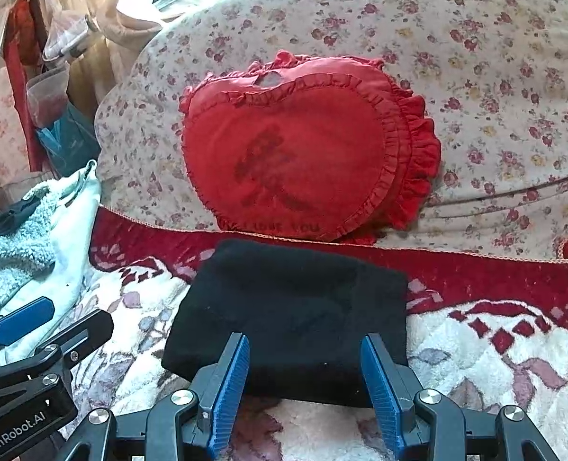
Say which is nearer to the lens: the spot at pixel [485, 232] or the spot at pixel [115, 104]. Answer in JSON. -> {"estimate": "spot at pixel [485, 232]"}
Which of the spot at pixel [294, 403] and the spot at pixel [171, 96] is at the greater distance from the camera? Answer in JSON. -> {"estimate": "spot at pixel [171, 96]"}
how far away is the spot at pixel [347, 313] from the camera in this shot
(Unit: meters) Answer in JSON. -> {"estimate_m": 0.237}
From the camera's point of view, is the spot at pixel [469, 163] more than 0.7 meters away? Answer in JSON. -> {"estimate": false}
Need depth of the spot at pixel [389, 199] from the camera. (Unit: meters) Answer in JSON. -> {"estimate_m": 0.390}
